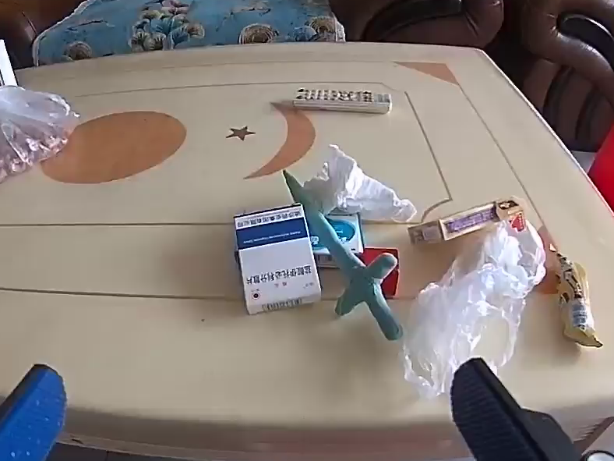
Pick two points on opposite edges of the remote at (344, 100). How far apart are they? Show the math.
Real span ~ 14.0 cm
Opposite edges: (294, 97), (391, 103)
Apparent span = sqrt((391 - 294)**2 + (103 - 97)**2) = 97 px
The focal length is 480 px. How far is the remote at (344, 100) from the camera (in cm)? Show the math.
Depth = focal length * real span / apparent span = 480 * 14.0 / 97 = 69.3 cm
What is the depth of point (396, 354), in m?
0.359
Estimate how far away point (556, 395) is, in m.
0.310
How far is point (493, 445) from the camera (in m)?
0.087
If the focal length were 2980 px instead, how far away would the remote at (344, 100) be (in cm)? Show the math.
Depth = focal length * real span / apparent span = 2980 * 14.0 / 97 = 430.1 cm
